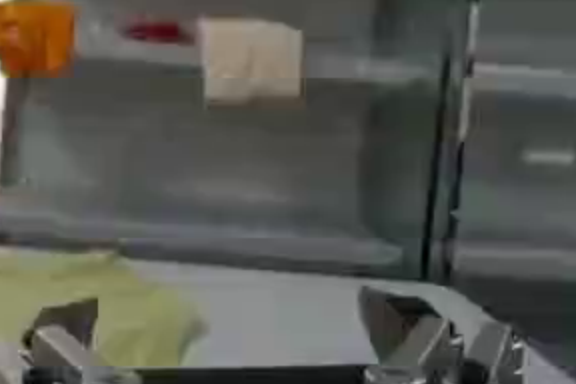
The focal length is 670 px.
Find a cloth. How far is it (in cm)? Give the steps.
Location: (253, 49)
Edge pixels: (203, 61), (301, 61)
Size in the image = 301 - 203 = 98 px
Real size ≈ 19.1 cm
Depth = focal length * real size / size in the image = 670 * 19.1 / 98 = 130.6 cm
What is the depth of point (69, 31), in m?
1.301
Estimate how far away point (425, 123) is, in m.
1.264
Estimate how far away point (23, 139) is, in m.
1.678
